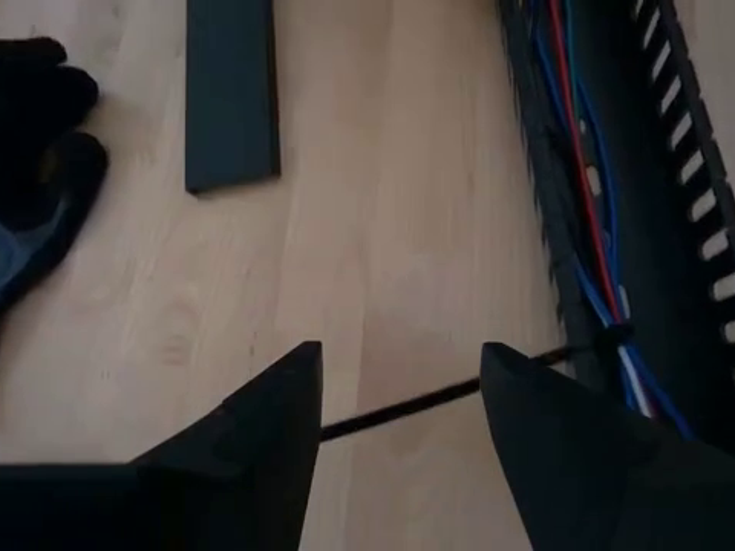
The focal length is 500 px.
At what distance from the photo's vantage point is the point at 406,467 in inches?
7.66

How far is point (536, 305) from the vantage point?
0.638 feet

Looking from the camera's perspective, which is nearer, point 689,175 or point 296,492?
point 296,492

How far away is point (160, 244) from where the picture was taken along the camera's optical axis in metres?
0.257

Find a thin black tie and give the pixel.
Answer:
[405, 409]

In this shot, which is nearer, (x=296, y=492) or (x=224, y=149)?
(x=296, y=492)

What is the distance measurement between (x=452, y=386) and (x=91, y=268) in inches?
7.98

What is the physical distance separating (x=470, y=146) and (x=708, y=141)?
0.299 ft

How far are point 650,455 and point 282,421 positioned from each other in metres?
0.048

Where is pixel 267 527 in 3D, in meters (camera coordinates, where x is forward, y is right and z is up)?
(0.065, -0.013, -0.033)

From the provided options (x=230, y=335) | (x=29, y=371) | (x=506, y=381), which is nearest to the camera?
(x=506, y=381)

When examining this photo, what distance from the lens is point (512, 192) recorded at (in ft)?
0.684

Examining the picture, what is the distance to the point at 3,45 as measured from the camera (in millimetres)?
256

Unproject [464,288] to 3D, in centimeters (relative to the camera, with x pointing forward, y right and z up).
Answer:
(20.5, 4.0, -0.5)

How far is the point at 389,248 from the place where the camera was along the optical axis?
0.219 meters

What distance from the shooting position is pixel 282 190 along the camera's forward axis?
24.2cm

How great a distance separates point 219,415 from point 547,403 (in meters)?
0.049

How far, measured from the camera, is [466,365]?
19.7 cm
